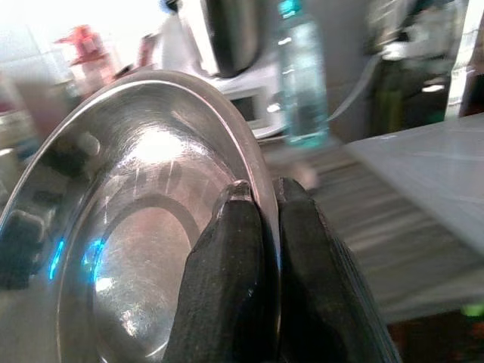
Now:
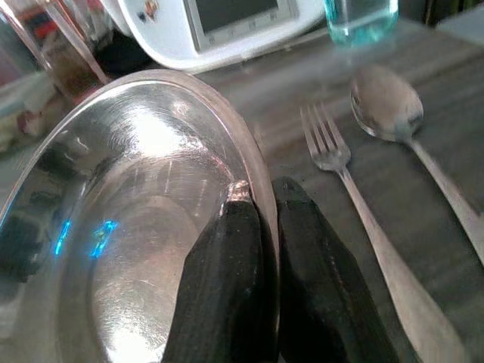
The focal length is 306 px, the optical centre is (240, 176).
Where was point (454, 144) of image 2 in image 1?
[323, 201]
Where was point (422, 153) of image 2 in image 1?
hidden
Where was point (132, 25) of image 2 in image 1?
hidden
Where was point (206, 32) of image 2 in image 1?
hidden
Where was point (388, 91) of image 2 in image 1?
[301, 174]
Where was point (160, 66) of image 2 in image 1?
hidden
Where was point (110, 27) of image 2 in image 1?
hidden
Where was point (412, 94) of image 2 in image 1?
[311, 177]
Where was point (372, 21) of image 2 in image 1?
[311, 136]
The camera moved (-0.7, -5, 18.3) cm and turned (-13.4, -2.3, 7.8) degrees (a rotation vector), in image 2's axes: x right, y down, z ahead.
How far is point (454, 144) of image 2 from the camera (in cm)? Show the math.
Same point in image 1: (323, 201)
Lens distortion: small
Without the rotation = (323, 201) rotated by (13.4, 2.3, -7.8) degrees = (335, 116)
Disparity in x = 335 - 454 = -119 px
Pixels from centre = 335 - 240 = 95 px
Depth = (focal length · move right - pixels from centre · move ahead) / disparity = (306 · (-0.7) - 95 · 18.3) / (-119) = (-214.2 - 1738.5) / (-119) = -1952.7 / (-119) = 16.4 cm
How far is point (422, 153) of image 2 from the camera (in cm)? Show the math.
Same point in image 1: hidden, so can't triangulate
Depth by eye ≈ 16.2 cm
